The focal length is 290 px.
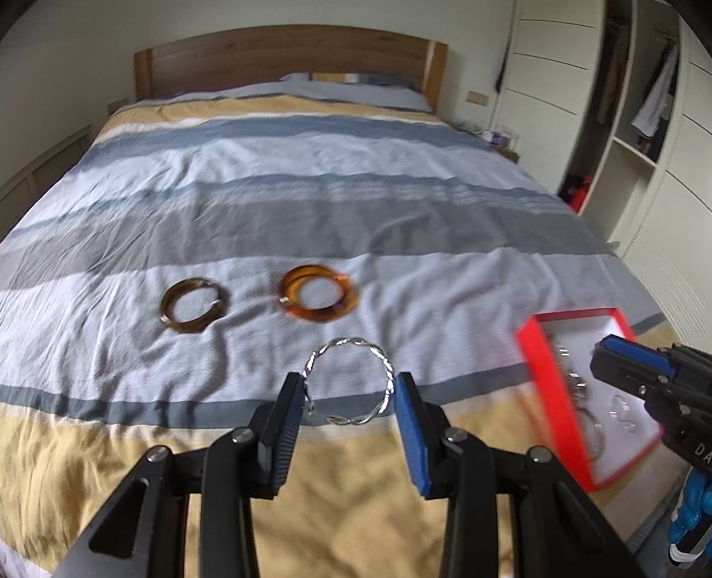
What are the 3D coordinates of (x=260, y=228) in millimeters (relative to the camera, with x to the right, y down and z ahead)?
(-131, -84, 383)

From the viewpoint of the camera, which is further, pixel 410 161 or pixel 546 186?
pixel 546 186

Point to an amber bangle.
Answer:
(318, 299)

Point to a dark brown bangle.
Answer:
[193, 306]

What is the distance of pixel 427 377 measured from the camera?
0.253 metres

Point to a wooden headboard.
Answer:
(287, 55)

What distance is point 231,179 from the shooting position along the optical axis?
50.1 centimetres

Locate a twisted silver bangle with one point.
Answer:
(378, 352)

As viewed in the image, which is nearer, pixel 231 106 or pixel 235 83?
pixel 231 106

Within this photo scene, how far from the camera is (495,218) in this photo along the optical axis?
1.592ft

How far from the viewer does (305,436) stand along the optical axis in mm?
202

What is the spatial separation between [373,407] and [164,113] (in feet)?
4.655

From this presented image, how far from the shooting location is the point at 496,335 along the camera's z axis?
0.964 feet

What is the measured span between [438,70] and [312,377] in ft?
6.163

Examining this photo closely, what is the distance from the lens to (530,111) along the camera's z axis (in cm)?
131.2

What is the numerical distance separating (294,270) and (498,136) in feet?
5.934

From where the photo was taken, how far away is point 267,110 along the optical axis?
99.7cm

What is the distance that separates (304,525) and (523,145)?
2014 mm

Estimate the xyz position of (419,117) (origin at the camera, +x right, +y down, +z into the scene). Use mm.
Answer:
(301, -809, 1178)

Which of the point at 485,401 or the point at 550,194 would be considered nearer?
the point at 485,401

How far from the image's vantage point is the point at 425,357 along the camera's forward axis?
269 mm
